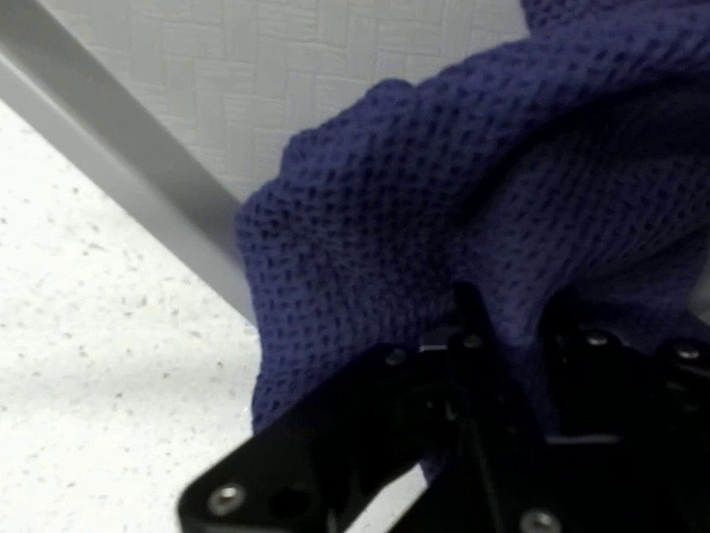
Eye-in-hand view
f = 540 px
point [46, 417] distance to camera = 22.1 cm
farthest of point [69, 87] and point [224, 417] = point [224, 417]
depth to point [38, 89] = 14.6 cm
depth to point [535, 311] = 12.9 cm
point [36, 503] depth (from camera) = 24.4 cm
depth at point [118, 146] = 15.3 cm
